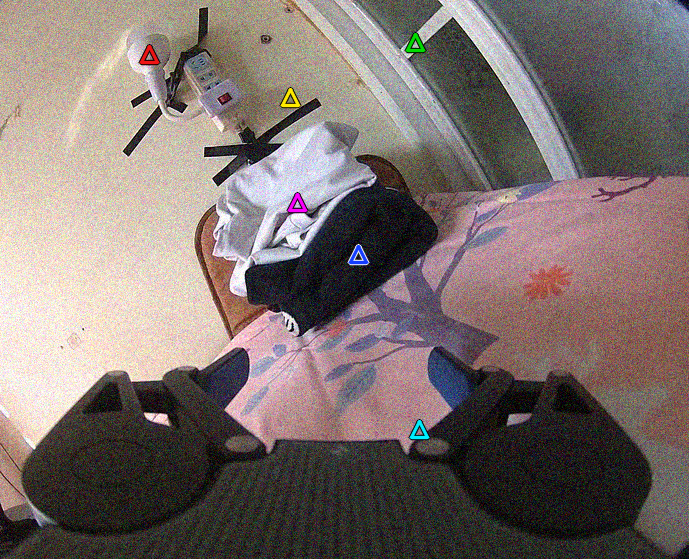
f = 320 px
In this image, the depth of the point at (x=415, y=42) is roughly 41.8 centimetres.
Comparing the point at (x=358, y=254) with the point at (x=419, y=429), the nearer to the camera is the point at (x=419, y=429).
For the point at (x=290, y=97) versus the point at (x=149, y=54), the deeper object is the point at (x=290, y=97).
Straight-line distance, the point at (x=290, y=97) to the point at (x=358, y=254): 38.5 centimetres.
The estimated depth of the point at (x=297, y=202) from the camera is 31.5 centimetres.
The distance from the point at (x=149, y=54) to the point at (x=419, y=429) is 60.3 centimetres.
